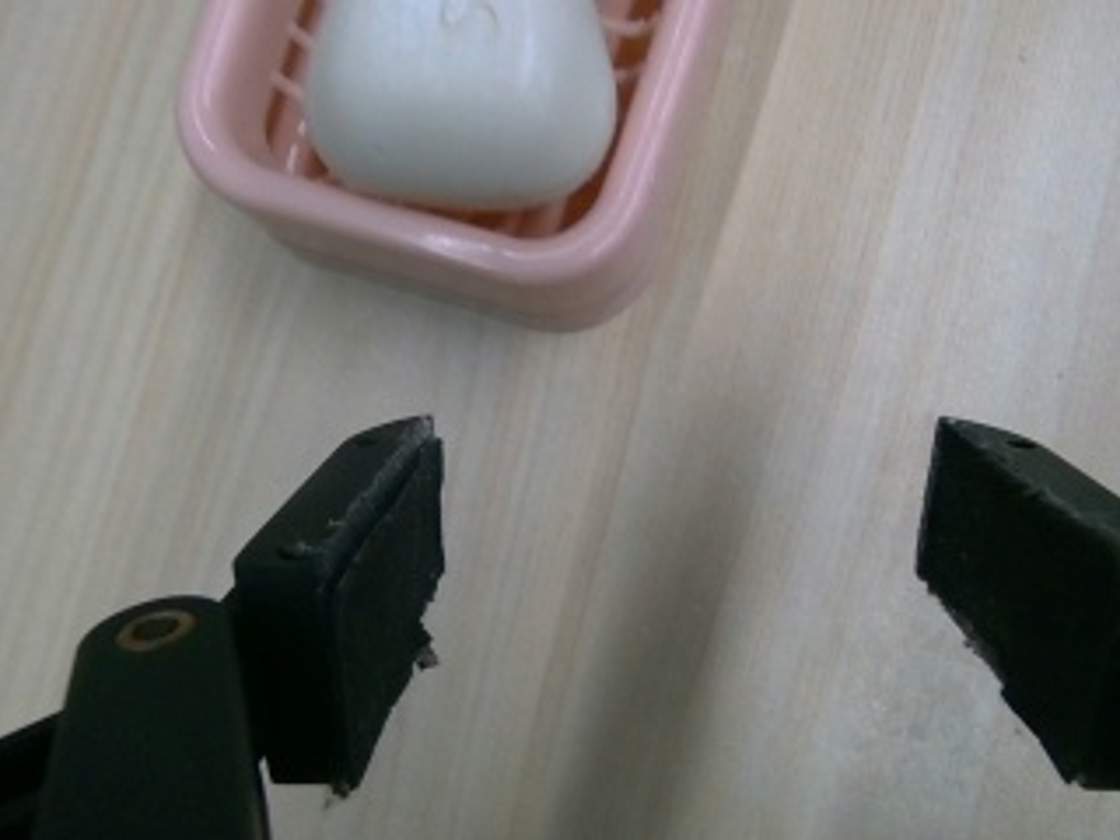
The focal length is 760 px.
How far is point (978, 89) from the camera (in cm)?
15.5
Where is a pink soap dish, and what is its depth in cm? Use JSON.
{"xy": [547, 264], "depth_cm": 12.3}
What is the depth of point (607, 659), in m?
0.151
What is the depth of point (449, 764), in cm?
15.1
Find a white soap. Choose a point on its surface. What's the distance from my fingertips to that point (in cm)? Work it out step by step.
Where the fingertips would meet: at (681, 470), depth ~ 11.4 cm
White soap: at (460, 85), depth ~ 11.3 cm
Forward = object depth - fingertip depth = 11.3 - 11.4 = -0.1 cm
Right of the fingertips ~ -3.3 cm
Down from the fingertips ~ -5.7 cm
Total distance = sqrt(forward**2 + right**2 + down**2) = sqrt((-0.1)**2 + (-3.3)**2 + (-5.7)**2) = 6.6 cm
